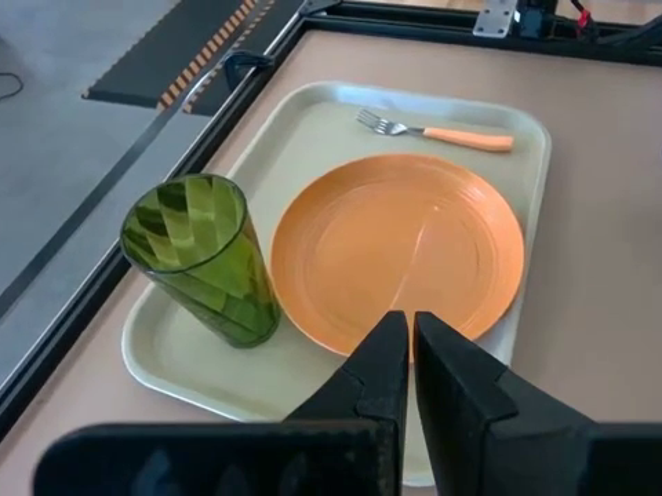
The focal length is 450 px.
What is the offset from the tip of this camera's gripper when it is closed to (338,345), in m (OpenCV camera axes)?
(-0.012, 0.065, 0.285)

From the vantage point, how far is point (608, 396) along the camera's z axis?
35.4cm

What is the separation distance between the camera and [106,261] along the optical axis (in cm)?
51.8

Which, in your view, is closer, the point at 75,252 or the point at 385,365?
the point at 385,365

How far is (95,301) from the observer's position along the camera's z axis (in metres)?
0.493

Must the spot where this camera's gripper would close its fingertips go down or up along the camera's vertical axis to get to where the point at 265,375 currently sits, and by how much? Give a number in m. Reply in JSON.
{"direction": "down", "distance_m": 0.097}

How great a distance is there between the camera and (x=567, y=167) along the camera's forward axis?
50.4cm

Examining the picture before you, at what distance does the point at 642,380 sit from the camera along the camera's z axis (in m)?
0.356

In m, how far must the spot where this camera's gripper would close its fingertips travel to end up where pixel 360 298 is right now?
0.330

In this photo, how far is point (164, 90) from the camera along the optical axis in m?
2.443

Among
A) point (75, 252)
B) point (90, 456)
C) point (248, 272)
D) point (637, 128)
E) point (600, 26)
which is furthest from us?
point (75, 252)

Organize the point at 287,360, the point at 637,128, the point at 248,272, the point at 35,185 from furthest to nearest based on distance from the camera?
the point at 35,185 → the point at 637,128 → the point at 287,360 → the point at 248,272

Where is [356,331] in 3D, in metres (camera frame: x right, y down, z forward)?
(0.024, 0.077, 0.413)

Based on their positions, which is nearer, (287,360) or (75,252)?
(287,360)

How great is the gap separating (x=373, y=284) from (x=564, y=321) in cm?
18.4

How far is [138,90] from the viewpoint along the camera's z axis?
2.484 metres

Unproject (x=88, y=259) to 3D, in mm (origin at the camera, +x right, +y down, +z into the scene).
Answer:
(-939, 46, 1820)

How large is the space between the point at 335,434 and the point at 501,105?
2.071ft

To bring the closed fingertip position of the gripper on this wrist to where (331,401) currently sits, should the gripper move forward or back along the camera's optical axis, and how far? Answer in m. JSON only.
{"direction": "back", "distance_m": 0.045}

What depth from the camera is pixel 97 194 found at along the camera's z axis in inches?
80.59

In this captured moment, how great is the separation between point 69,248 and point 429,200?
5.924 ft

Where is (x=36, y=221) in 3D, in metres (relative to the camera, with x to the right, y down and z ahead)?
(-1.255, -0.114, 2.014)

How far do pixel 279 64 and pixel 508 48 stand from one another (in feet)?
1.160

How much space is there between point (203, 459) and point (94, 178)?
2364mm

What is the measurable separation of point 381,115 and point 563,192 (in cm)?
25.7

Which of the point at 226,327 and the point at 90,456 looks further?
the point at 226,327

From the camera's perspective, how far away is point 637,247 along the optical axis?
0.430m
